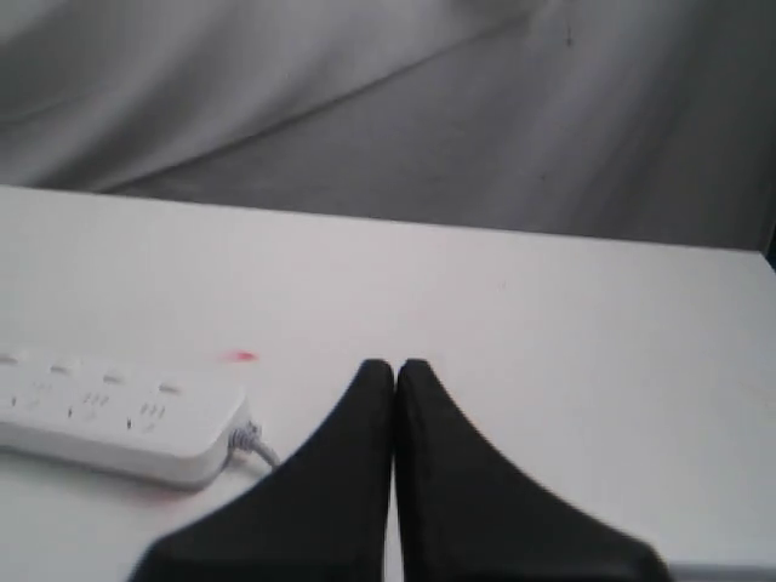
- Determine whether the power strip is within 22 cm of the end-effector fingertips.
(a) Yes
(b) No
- b
